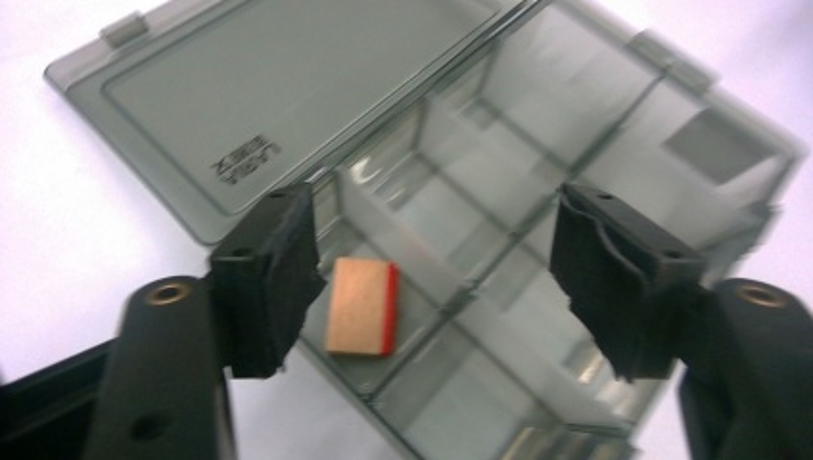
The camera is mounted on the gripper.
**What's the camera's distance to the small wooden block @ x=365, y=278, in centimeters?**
15.7cm or so.

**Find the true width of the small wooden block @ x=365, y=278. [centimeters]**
Roughly 2.3cm.

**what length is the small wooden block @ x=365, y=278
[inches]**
Roughly 1.4in.

